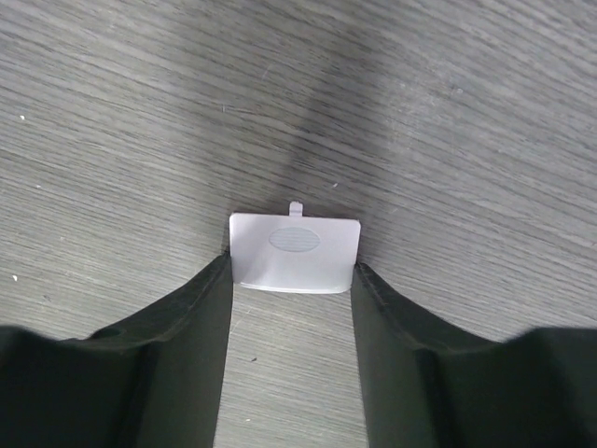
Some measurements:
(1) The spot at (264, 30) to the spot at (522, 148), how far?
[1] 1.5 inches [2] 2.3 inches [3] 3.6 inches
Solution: 3
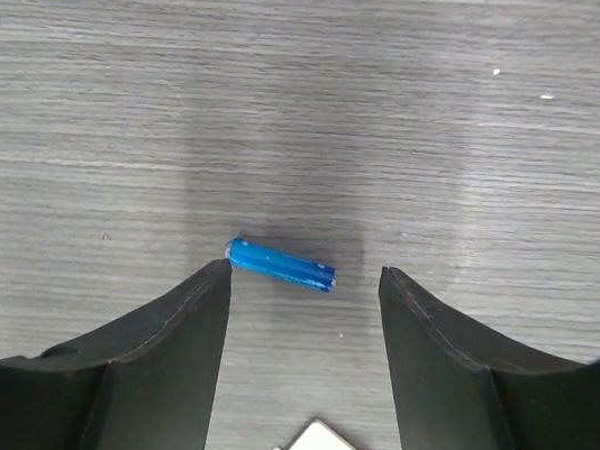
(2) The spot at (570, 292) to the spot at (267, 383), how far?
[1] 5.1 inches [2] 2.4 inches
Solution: 1
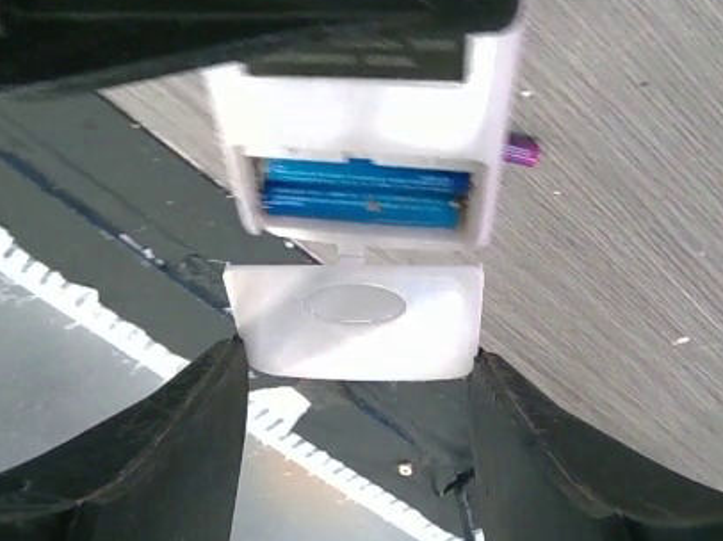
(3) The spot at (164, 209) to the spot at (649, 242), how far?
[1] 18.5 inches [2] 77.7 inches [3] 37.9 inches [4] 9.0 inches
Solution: 4
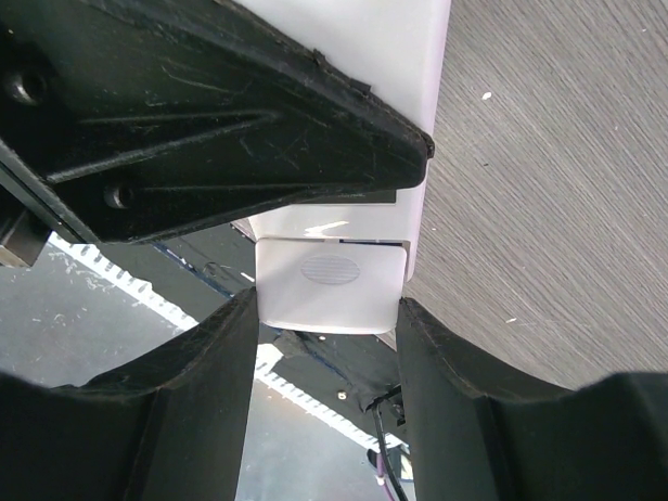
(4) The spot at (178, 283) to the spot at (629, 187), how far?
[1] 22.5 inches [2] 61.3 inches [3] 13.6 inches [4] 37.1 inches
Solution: 3
